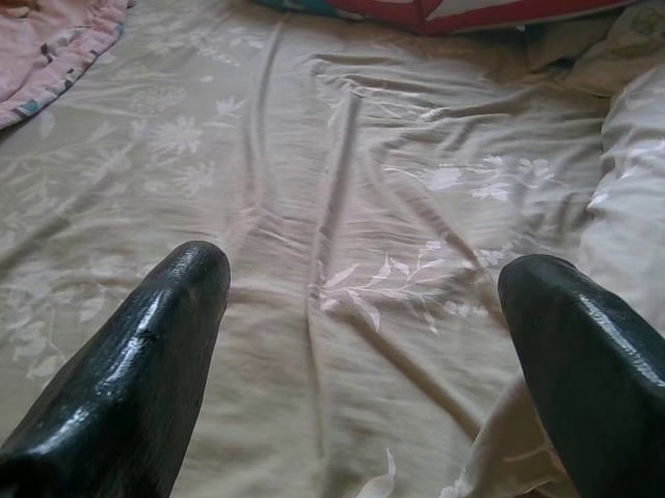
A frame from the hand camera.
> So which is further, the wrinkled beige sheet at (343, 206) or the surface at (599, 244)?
the wrinkled beige sheet at (343, 206)
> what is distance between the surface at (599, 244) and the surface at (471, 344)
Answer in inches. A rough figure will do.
6 inches
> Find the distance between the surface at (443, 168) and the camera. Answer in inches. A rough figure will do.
22 inches
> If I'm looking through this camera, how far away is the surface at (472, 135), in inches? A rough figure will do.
24 inches
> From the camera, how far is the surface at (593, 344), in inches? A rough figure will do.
3 inches
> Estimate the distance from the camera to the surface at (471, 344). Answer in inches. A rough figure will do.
15 inches
